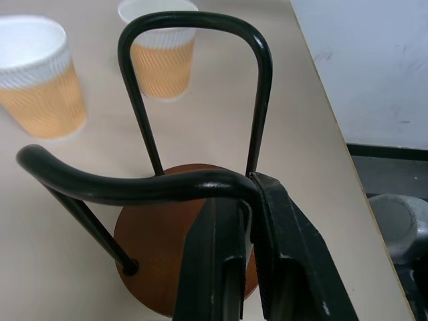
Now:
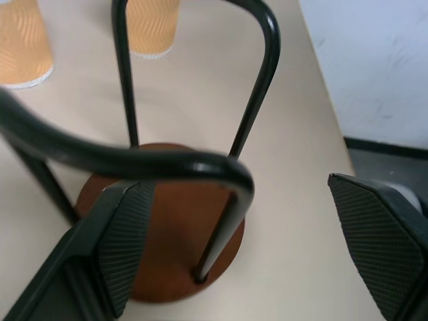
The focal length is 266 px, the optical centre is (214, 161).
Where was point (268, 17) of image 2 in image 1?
moved
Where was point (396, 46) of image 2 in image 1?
[405, 53]
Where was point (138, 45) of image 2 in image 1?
[158, 92]
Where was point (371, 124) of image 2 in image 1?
[388, 131]
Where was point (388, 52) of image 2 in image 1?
[397, 60]
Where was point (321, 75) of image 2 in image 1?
[327, 100]
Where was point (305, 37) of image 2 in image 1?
[310, 65]
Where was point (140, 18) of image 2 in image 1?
[159, 70]
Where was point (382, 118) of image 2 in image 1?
[399, 124]
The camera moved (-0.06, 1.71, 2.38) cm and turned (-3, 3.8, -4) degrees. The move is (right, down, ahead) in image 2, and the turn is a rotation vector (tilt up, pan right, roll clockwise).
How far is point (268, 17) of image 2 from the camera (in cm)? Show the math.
In image 1: it moved, so can't triangulate
Estimated depth ≈ 8.9 cm
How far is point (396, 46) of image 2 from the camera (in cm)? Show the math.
In image 1: (405, 53)
Lens distortion: too large to triangulate
Estimated depth ≈ 75.6 cm
